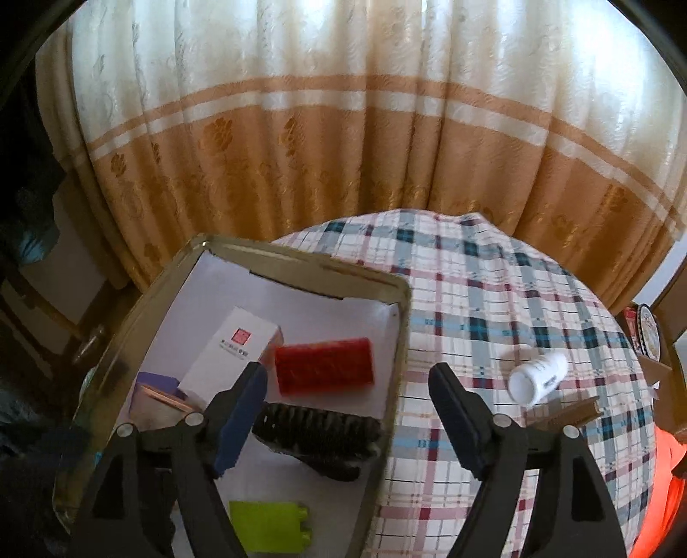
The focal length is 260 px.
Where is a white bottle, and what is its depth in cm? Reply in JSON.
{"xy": [536, 376], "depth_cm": 15.4}
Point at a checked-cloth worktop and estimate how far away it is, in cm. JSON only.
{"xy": [493, 300], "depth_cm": 24.1}
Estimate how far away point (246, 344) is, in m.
0.167
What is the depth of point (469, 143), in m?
0.352
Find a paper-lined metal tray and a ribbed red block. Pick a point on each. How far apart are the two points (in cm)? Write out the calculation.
Paper-lined metal tray: at (401, 343), depth ≈ 16.7 cm
Ribbed red block: at (324, 365), depth ≈ 16.2 cm
Offset in the image plane ≈ 5.1 cm
Depth offset = 16.7 - 16.2 = 0.5 cm
Total distance = √(offset in the image plane² + depth offset²) = √(5.1² + 0.5²) = 5.1 cm
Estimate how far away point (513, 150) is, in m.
0.327
